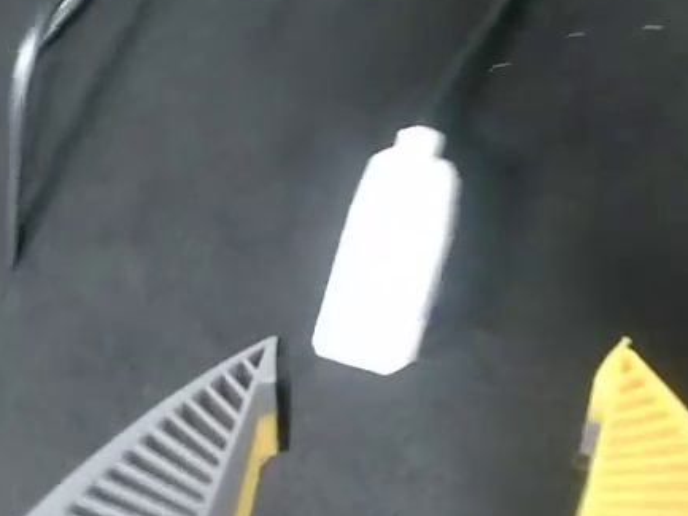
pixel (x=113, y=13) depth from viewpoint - 20 cm
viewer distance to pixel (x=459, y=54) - 18 cm
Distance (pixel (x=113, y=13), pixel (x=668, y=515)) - 18 cm
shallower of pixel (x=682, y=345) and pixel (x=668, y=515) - pixel (x=668, y=515)
